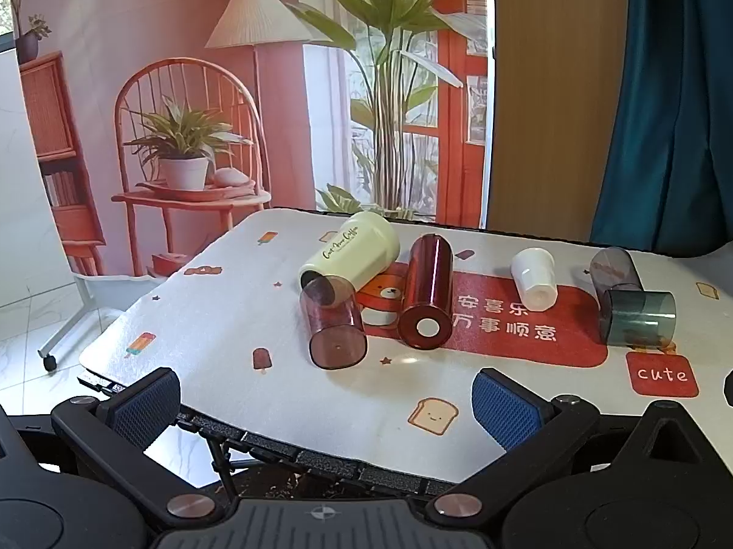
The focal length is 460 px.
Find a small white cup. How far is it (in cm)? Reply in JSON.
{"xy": [533, 278], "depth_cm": 54.2}
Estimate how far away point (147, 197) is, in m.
1.145
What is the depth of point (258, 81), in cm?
93.6
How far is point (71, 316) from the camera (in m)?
1.515
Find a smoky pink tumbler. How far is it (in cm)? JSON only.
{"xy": [332, 325], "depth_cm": 46.5}
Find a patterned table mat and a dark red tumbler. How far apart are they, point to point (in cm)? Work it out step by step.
Patterned table mat: pixel (234, 339), depth: about 54.6 cm
Dark red tumbler: pixel (426, 299), depth: about 50.0 cm
Gap across the image: about 23.1 cm
Depth gap = 54.6 - 50.0 = 4.6 cm
Straight-line distance = sqrt(gap across the image^2 + depth gap^2) = sqrt(23.1^2 + 4.6^2) = 23.6 cm
